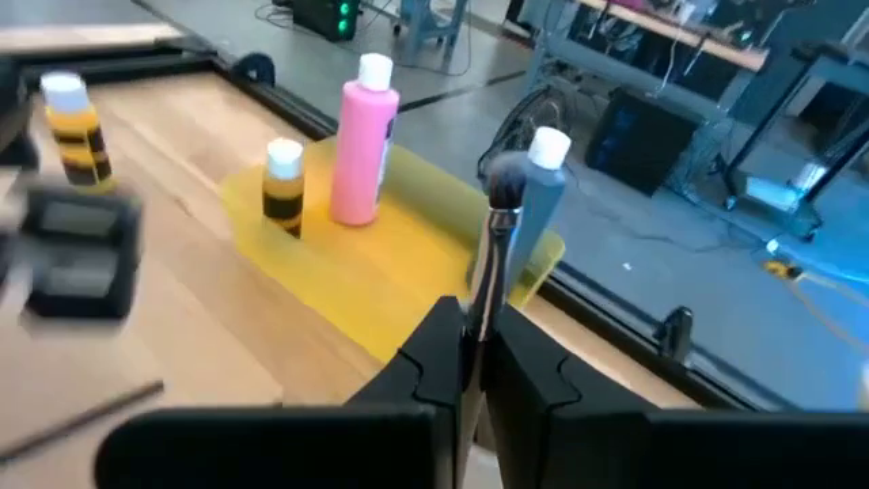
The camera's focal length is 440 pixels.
**What's the pink bottle at pixel (364, 136)'s width? Report lengths in millimeters. Just the number.**
48

**What's the real length of the pink bottle at pixel (364, 136), longest dimension? Report lengths in millimeters. Just the number.**
166

**Can you tell how far the translucent yellow tray at pixel (409, 273) is from the camera? Report lengths in millimeters. Just the number.**
422

**If I'm looking through this camera, how far away is the pink bottle at pixel (364, 136)? Report lengths in millimeters. Just the number.**
391

